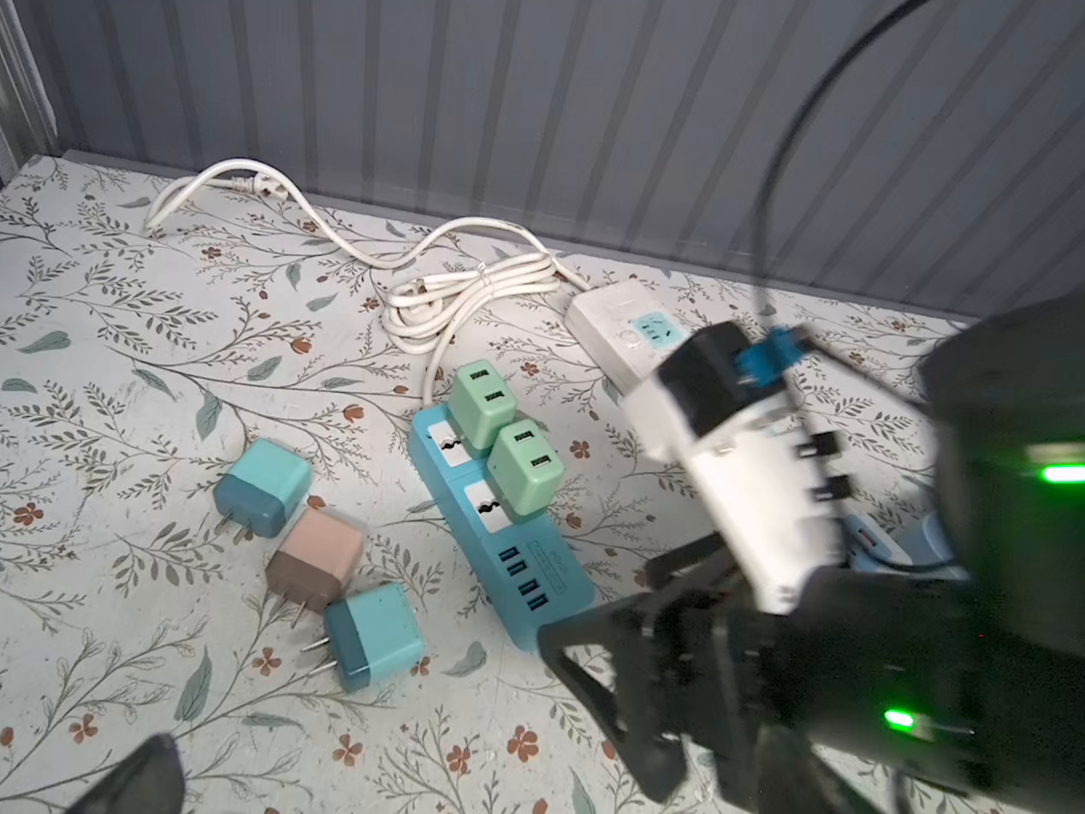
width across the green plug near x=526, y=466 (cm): 4.3
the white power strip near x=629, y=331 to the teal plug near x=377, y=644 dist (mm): 313
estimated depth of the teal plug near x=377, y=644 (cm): 30.4
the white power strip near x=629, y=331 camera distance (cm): 48.1
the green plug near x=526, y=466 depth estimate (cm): 32.5
